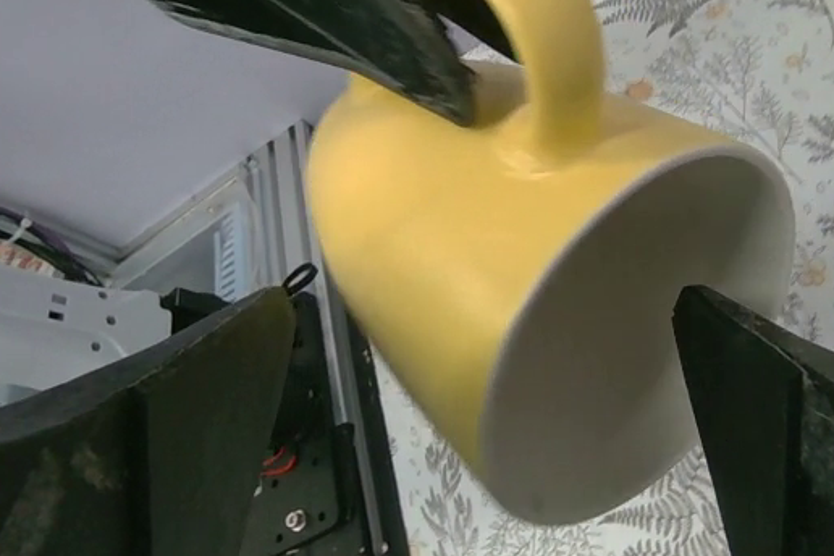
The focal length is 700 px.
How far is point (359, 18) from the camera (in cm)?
12.3
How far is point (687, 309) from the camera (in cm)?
14.1
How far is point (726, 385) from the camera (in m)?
0.119
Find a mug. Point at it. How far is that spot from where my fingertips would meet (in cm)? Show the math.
Where the fingertips would meet: pixel (482, 301), depth: about 14.9 cm
Mug: pixel (521, 231), depth: about 10.5 cm
Ahead = object depth - fingertip depth = 10.5 - 14.9 = -4.4 cm
Right of the fingertips: about 0.6 cm
Down from the fingertips: about -1.6 cm
Distance = sqrt(ahead^2 + right^2 + down^2) = sqrt((-4.4)^2 + 0.6^2 + (-1.6)^2) = 4.7 cm
